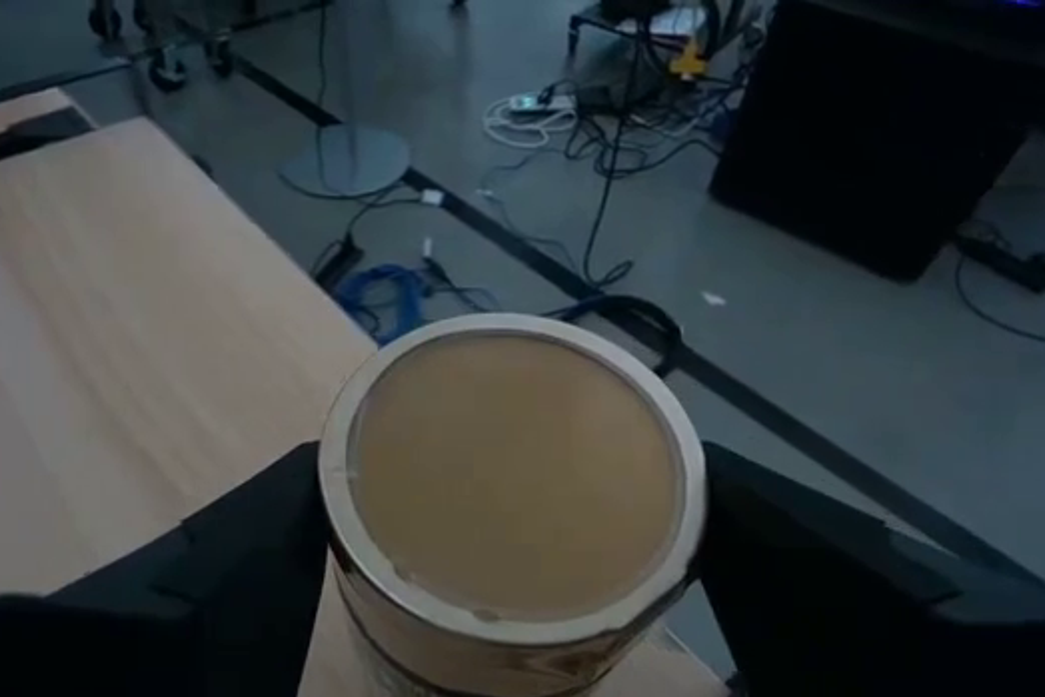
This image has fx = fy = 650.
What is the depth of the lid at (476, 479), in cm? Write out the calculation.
Physical span ≈ 5.4 cm
Opposite edges: (322, 479), (702, 479)
Span in the image = 702 - 322 = 380 px
Depth = focal length · physical span / span in the image = 650 · 5.4 / 380 = 9.2 cm
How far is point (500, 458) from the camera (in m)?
0.100
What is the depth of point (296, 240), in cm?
174.2
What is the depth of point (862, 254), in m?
1.686
